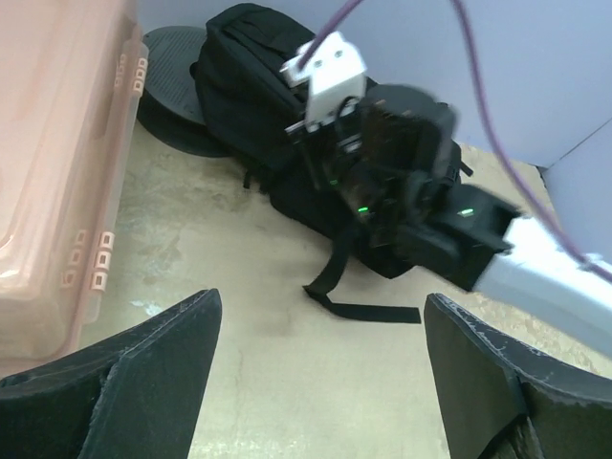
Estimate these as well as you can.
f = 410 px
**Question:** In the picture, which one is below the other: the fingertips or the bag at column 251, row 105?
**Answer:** The fingertips

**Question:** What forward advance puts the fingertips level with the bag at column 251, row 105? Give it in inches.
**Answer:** About 13.5in

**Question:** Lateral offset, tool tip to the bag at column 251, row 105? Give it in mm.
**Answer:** Left: 97mm

